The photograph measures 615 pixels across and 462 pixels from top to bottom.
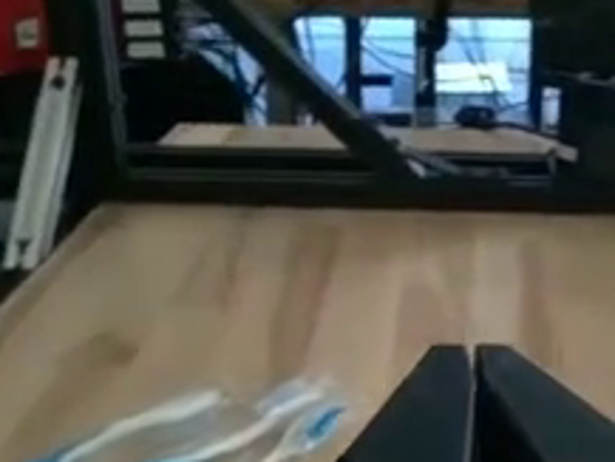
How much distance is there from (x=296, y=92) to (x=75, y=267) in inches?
7.27

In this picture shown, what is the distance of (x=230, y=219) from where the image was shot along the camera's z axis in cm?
64.3

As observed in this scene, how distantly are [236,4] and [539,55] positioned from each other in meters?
0.206

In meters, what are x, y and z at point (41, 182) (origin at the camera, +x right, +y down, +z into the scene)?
(-0.170, -0.031, 0.618)

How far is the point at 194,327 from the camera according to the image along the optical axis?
510 millimetres

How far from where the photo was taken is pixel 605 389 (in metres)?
0.434

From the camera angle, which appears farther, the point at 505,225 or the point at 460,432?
the point at 505,225

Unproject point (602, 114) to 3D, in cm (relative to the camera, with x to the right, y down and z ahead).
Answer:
(20.2, -7.9, 61.3)

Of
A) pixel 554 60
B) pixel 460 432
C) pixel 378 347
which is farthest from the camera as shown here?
pixel 554 60

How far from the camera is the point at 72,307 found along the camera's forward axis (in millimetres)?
538

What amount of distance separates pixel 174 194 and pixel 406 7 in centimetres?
99.8

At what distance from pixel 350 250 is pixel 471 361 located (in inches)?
19.31

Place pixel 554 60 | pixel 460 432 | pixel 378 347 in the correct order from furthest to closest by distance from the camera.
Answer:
1. pixel 554 60
2. pixel 378 347
3. pixel 460 432

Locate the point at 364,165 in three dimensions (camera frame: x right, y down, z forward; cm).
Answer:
(4.3, -4.7, 67.2)

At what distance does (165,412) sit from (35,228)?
223 millimetres

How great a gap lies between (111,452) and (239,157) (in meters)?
0.328

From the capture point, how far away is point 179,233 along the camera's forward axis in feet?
2.055

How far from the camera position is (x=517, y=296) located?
0.524 meters

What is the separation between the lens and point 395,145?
0.639m

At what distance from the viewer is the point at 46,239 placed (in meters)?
0.610

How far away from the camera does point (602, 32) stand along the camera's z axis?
1.939 ft
